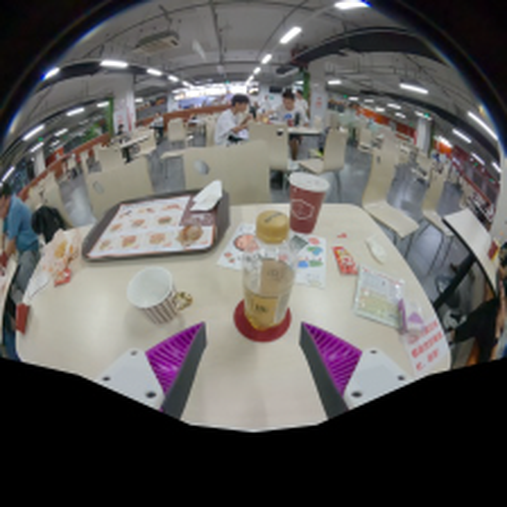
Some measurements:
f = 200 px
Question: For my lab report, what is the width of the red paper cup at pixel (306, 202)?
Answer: I'd say 69 millimeters.

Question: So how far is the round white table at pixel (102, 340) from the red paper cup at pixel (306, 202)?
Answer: It comes to 487 millimeters.

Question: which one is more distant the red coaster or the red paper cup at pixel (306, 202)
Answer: Looks like the red paper cup.

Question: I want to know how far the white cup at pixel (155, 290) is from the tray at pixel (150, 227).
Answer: 226 millimeters

